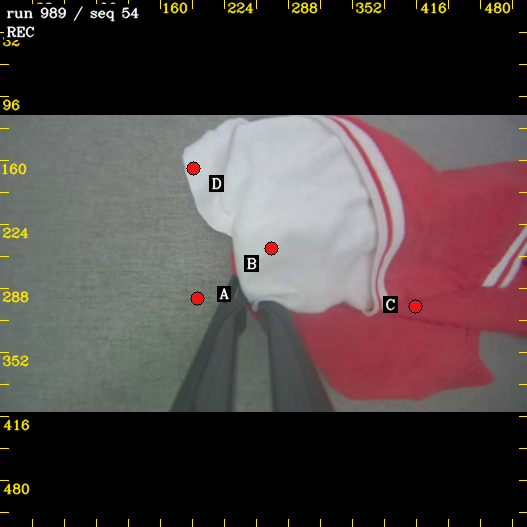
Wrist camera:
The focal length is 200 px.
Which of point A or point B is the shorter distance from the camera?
point B
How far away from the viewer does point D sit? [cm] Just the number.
9.7
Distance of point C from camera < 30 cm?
Yes.
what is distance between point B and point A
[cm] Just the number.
5.8
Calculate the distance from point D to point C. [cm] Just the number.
15.0
